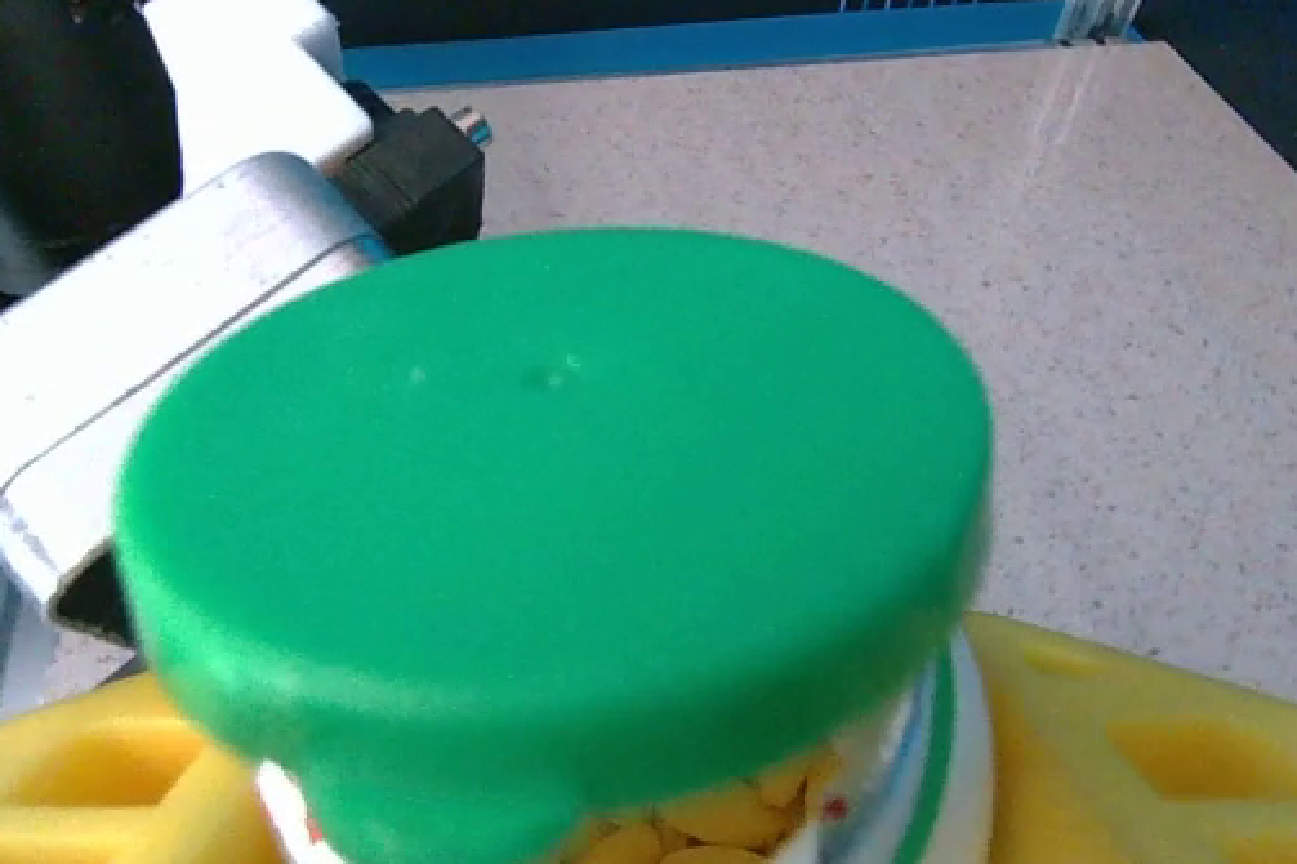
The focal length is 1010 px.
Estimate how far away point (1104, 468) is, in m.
0.472
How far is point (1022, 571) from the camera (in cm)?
43.3
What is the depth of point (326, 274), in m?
0.090
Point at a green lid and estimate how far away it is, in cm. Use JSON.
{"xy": [519, 537], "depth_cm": 4.4}
